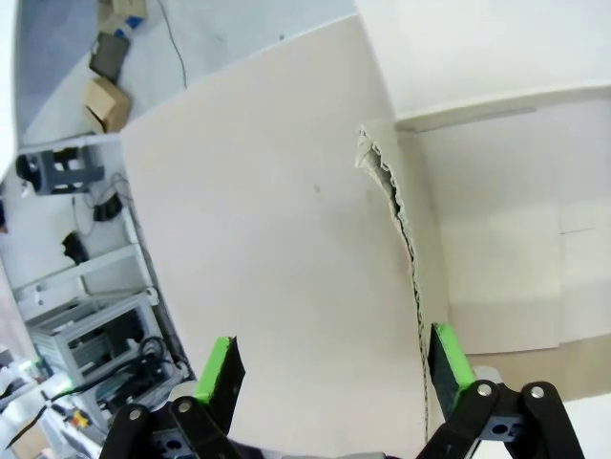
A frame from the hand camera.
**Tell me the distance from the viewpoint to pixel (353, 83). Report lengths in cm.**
31.9 centimetres

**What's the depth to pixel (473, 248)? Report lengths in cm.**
31.2 centimetres

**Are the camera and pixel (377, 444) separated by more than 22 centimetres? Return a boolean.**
True

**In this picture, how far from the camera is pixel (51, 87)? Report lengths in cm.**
186.3 centimetres

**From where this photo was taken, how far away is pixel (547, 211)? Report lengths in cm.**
27.3 centimetres

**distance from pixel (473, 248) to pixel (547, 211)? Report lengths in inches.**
3.3 inches

